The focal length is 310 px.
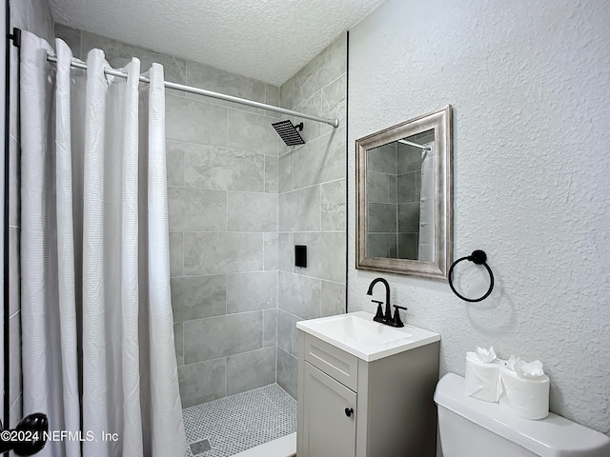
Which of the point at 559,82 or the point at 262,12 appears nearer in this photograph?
the point at 559,82

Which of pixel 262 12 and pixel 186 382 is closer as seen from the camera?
pixel 262 12

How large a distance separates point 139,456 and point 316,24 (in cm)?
231

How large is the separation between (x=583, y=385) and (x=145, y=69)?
2638 millimetres

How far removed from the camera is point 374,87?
5.36 feet

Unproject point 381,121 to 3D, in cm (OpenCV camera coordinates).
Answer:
(39, -55, 159)

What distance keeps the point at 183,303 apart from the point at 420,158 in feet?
5.66

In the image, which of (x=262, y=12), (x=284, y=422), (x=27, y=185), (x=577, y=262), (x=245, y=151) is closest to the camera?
(x=577, y=262)

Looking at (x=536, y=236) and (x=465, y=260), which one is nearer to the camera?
(x=536, y=236)

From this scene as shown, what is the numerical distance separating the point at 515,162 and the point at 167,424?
1752mm

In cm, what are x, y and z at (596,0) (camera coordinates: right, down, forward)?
(84, -66, 89)

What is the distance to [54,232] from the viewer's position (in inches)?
53.1

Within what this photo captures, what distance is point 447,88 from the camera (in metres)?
1.28

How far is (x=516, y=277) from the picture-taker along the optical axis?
1057 millimetres

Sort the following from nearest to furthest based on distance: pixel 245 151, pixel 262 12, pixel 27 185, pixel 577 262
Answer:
pixel 577 262 → pixel 27 185 → pixel 262 12 → pixel 245 151

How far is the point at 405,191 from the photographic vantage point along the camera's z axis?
146 centimetres

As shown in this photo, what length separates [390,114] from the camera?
1.54 metres

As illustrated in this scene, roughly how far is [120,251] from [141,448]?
0.86 metres

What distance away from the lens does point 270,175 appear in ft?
8.01

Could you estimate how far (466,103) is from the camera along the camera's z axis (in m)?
1.21

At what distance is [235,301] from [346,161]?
4.22 feet

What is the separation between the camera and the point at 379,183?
1.61 m

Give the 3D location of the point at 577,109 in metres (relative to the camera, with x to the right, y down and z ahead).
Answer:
(0.81, -0.35, 0.92)
